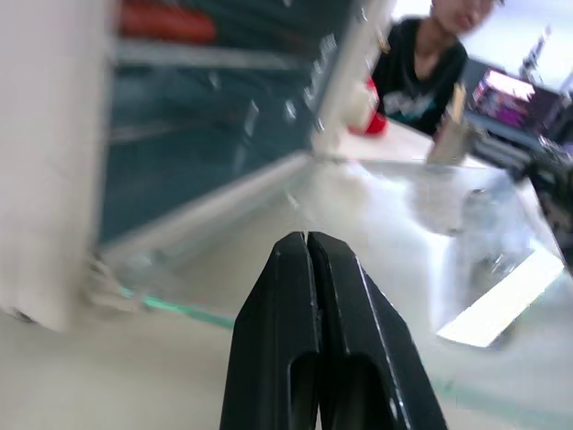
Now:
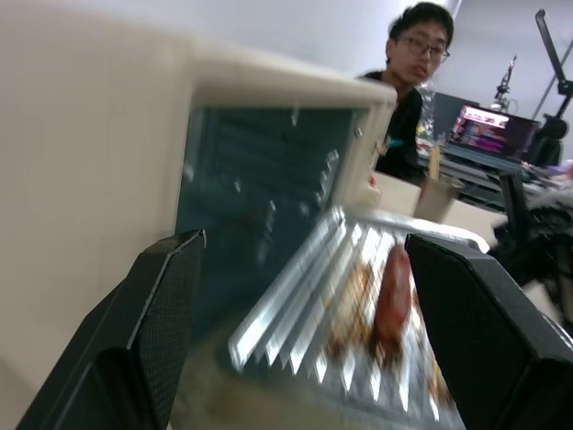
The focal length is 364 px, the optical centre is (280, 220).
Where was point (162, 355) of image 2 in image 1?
on the gripper
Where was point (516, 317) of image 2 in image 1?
on the gripper
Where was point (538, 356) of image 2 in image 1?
on the gripper
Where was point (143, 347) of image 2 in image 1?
on the gripper
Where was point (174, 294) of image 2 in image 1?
on the gripper
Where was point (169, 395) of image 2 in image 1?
on the gripper
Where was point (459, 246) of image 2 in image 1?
on the gripper
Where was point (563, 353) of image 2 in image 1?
on the gripper
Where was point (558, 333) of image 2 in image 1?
on the gripper
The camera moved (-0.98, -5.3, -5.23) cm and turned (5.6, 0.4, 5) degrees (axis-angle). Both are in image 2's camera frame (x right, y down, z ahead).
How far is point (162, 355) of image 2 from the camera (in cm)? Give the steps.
In image 1: it moves with the camera, so can't triangulate
Depth by eye ≈ 6.9 cm
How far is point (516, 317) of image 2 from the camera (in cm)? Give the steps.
In image 1: it moves with the camera, so can't triangulate
Depth by eye ≈ 6.3 cm
